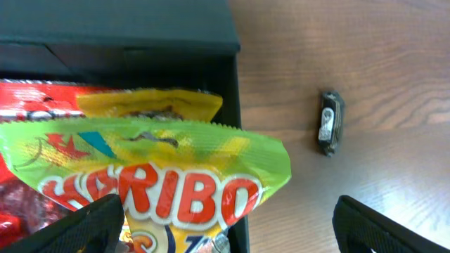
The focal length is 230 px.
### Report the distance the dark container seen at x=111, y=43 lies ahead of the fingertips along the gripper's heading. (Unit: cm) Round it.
8 cm

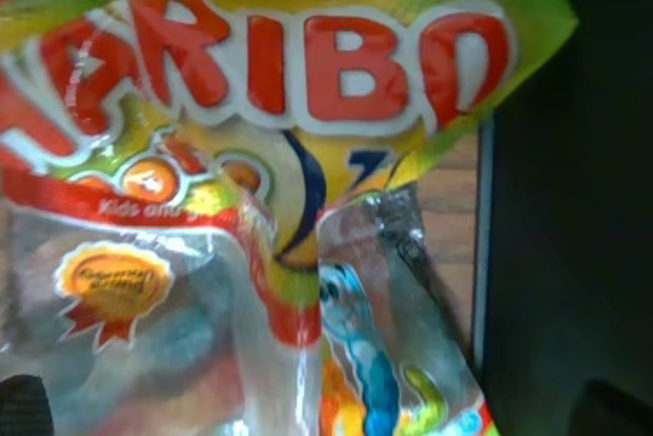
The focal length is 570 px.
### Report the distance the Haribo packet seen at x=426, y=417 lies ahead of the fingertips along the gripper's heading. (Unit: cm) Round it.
3 cm

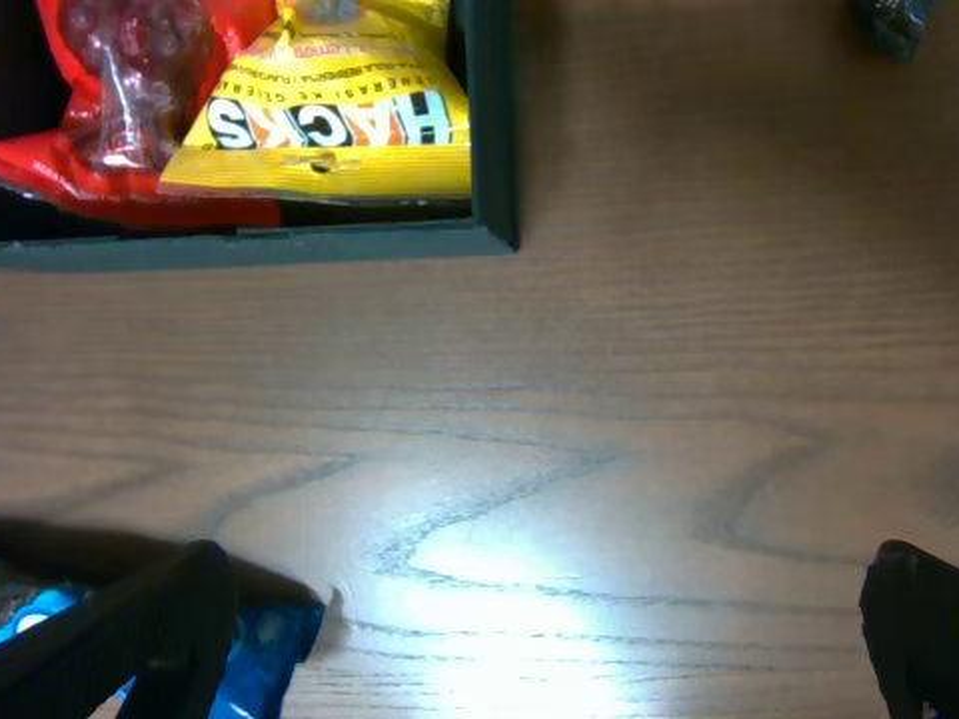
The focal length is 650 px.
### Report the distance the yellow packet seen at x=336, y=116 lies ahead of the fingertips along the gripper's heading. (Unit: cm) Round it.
17 cm

